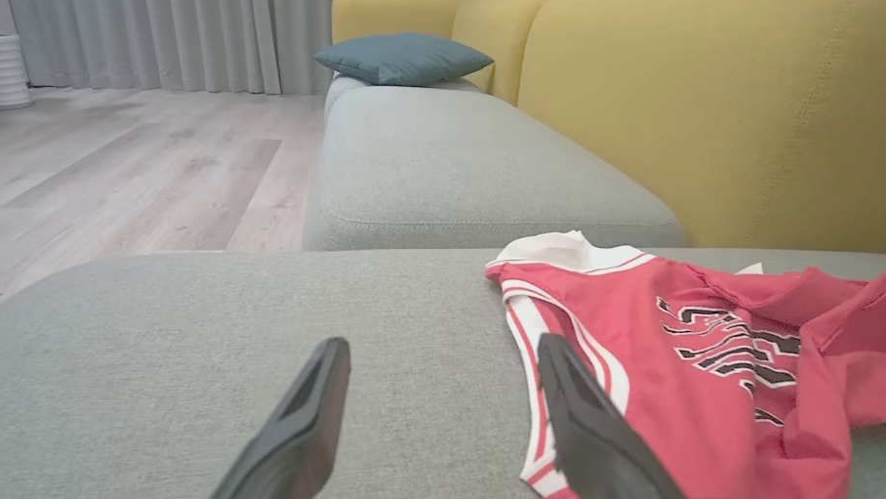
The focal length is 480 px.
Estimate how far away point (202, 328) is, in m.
0.32
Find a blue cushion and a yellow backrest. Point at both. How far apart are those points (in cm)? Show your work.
Blue cushion: at (403, 57), depth ≈ 157.1 cm
Yellow backrest: at (744, 84), depth ≈ 64.4 cm
Difference across the image ≈ 75.9 cm
Depth difference = 157.1 - 64.4 = 92.7 cm
Straight-line distance = √(difference across the image² + depth difference²) = √(75.9² + 92.7²) = 119.8 cm
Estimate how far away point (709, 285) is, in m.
0.37
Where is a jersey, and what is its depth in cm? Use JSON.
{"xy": [696, 347], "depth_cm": 29.6}
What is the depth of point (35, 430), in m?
0.24
